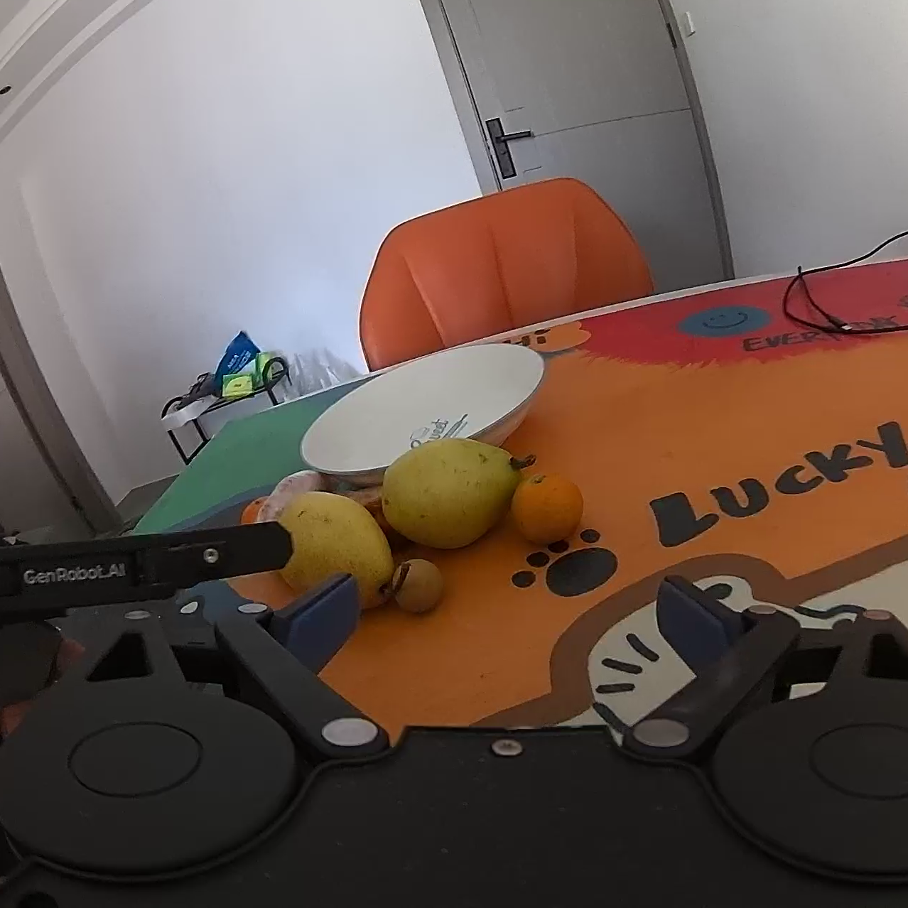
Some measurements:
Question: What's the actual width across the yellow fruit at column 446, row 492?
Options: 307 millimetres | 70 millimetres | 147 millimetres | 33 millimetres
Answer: 70 millimetres

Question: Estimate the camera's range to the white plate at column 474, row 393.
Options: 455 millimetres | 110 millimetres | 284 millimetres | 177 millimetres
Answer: 455 millimetres

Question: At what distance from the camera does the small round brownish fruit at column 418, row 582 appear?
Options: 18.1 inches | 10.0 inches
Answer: 10.0 inches

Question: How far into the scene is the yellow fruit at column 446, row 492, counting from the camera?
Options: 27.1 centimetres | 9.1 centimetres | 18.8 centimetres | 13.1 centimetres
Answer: 27.1 centimetres

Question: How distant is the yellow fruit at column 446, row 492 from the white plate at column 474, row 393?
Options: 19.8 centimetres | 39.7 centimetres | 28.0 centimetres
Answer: 19.8 centimetres

